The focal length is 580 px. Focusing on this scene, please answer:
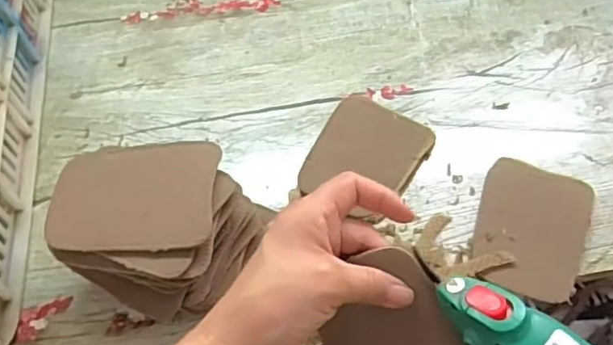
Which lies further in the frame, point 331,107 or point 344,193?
point 331,107

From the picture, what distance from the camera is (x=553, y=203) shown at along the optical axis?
0.49 metres

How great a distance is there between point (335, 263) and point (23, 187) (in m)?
0.34

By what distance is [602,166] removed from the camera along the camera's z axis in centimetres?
51.7

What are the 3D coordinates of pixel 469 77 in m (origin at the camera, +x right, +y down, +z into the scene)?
(0.168, -0.098, 0.584)

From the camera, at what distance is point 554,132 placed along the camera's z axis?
1.787 feet

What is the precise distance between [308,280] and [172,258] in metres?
0.13

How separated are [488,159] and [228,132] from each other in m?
0.25

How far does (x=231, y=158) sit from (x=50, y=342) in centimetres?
20.5

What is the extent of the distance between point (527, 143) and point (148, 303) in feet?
1.19

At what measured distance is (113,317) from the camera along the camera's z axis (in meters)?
0.46

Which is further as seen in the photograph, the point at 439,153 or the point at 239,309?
the point at 439,153

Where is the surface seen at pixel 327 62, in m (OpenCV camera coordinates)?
(0.022, -0.115, 0.606)

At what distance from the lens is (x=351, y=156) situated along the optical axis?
0.53 m

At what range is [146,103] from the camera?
0.59 metres

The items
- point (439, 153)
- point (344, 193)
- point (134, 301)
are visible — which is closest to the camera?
point (344, 193)

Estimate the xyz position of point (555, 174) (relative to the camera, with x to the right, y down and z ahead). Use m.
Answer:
(0.226, 0.002, 0.515)

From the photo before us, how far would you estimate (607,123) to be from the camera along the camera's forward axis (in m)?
0.54

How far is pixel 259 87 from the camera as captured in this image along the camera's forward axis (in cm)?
59.3

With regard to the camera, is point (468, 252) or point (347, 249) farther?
point (468, 252)

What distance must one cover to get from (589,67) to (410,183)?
24.8cm

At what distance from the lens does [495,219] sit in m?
0.48

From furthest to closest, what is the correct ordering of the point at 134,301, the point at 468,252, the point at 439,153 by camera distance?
the point at 439,153 → the point at 468,252 → the point at 134,301
